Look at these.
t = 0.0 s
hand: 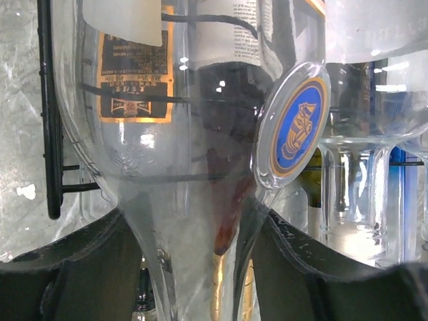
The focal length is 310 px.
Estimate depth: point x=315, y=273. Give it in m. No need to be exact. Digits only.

0.06

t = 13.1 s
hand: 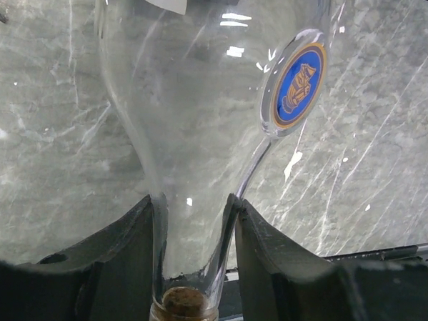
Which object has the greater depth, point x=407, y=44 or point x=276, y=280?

point x=407, y=44

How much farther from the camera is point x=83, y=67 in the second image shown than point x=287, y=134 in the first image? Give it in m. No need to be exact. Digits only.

0.09

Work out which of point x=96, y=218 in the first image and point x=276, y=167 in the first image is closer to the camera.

point x=276, y=167 in the first image

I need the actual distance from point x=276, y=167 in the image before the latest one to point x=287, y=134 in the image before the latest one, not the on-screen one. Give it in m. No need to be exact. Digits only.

0.01

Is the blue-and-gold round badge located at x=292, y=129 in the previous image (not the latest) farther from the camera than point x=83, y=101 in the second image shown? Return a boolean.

False

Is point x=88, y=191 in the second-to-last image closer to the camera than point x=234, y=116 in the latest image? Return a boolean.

False

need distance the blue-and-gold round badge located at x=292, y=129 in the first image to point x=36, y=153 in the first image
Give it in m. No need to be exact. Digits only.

0.20

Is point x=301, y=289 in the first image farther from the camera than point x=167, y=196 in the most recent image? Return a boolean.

False

